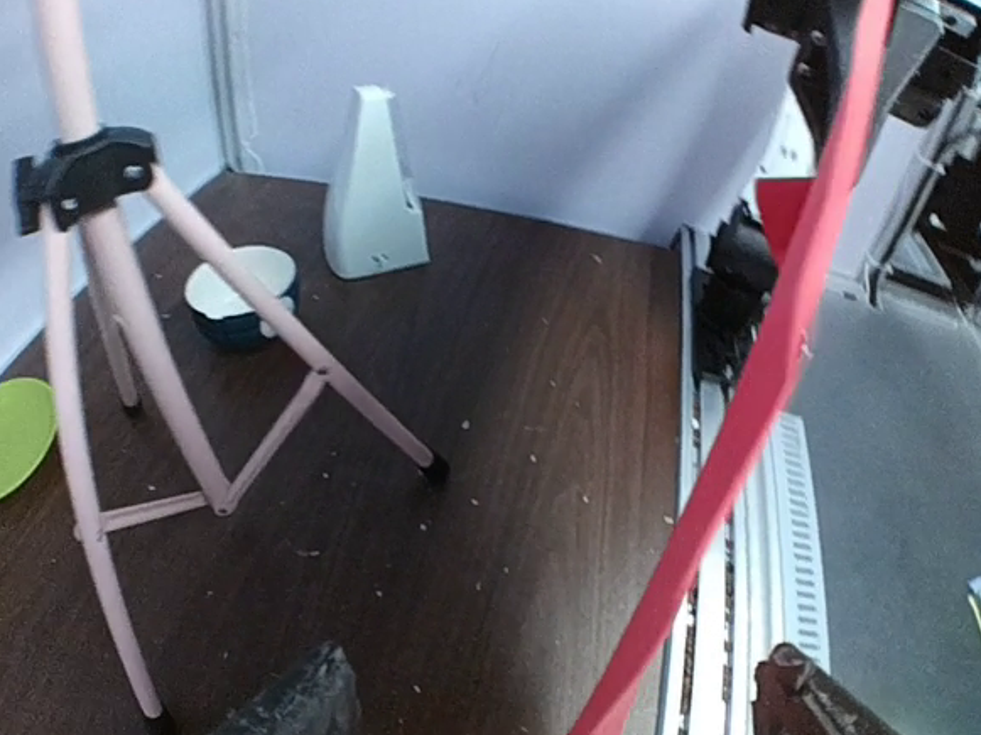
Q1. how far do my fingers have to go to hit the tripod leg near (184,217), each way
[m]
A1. Left: 0.17 m, up: 0.07 m, forward: 0.16 m

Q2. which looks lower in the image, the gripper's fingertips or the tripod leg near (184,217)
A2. The gripper's fingertips

